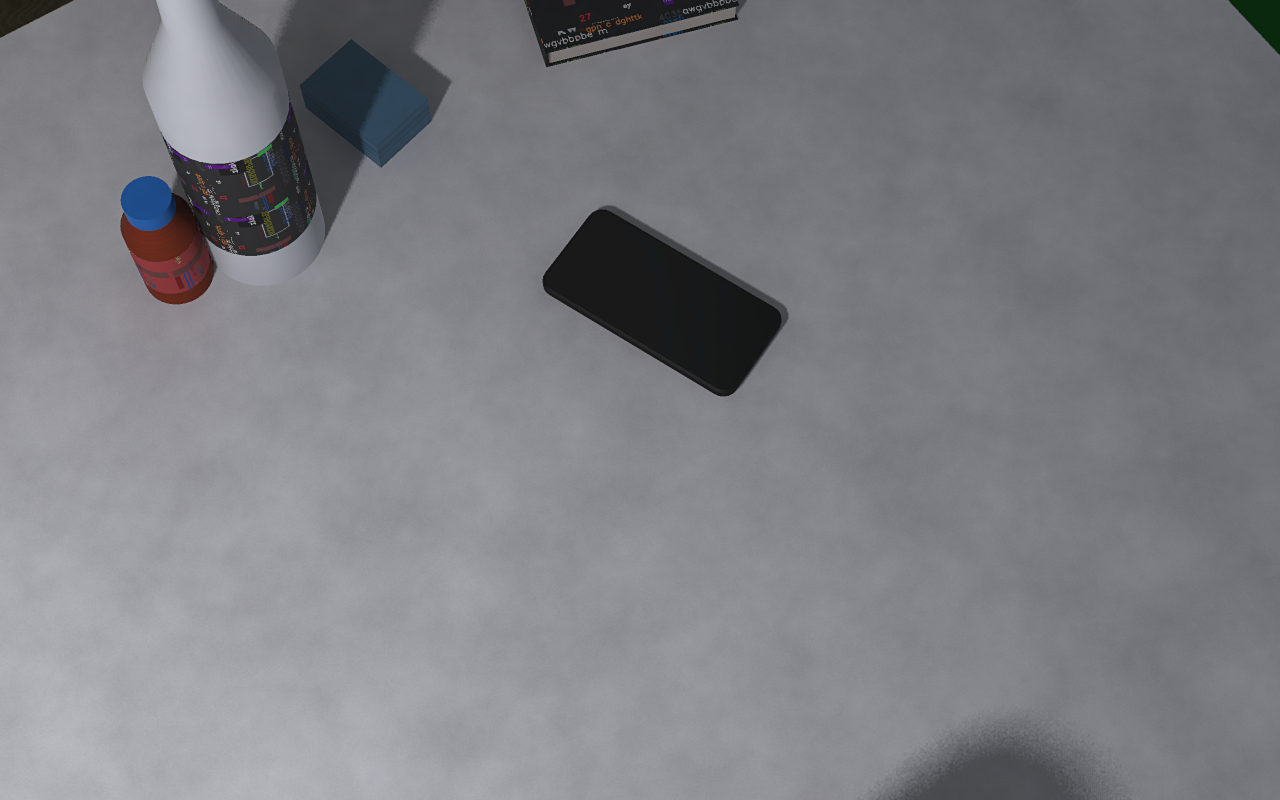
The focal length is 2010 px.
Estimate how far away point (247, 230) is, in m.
1.21
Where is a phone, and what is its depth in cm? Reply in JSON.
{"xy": [662, 302], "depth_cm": 126.0}
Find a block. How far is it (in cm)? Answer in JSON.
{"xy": [366, 103], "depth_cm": 129.6}
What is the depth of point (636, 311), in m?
1.26
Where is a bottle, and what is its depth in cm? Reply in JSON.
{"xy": [165, 241], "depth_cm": 120.1}
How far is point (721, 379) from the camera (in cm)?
123.8
